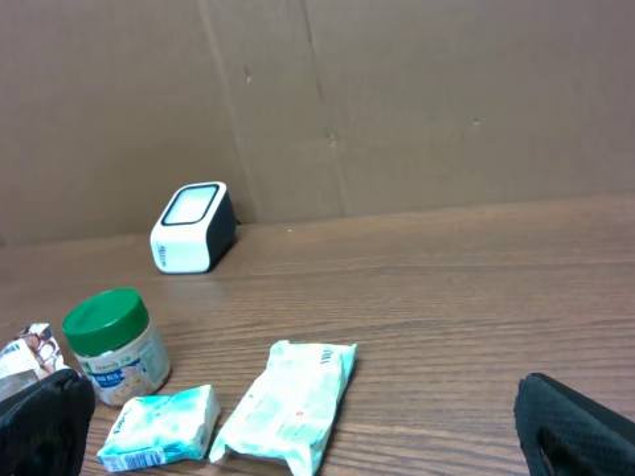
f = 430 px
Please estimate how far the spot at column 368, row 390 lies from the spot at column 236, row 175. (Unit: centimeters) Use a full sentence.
The 3D distance between the spot at column 368, row 390 and the spot at column 236, row 175 comes to 43.8 centimetres.
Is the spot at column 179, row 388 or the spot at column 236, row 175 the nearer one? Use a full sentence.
Between the spot at column 179, row 388 and the spot at column 236, row 175, the one more in the foreground is the spot at column 179, row 388.
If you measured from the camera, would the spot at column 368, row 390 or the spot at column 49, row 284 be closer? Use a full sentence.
Comparing how far the spot at column 368, row 390 and the spot at column 49, row 284 are from the camera, the nearer is the spot at column 368, row 390.
